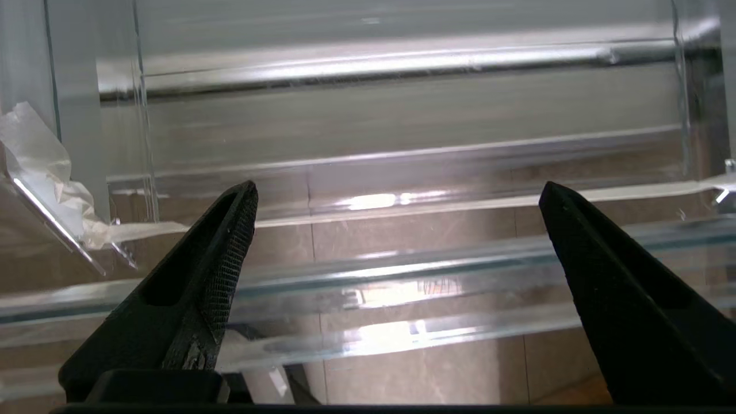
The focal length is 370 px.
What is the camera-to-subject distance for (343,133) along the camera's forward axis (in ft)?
1.046

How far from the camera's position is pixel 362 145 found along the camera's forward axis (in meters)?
0.320

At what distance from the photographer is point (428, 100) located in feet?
1.044

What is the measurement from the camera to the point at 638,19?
0.300 m

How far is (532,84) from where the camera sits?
0.317m

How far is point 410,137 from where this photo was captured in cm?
32.1

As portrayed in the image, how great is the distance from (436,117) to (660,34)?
0.193 meters

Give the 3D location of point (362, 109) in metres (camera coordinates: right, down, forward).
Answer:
(-0.006, -0.080, 0.319)

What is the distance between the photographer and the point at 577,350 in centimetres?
110.7

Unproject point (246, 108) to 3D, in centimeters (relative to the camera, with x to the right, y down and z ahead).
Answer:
(-10.0, -7.8, 30.7)

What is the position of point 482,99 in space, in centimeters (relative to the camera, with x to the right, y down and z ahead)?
(9.6, -8.9, 32.0)

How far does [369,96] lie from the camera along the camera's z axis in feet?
1.043

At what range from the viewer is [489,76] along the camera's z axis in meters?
0.319
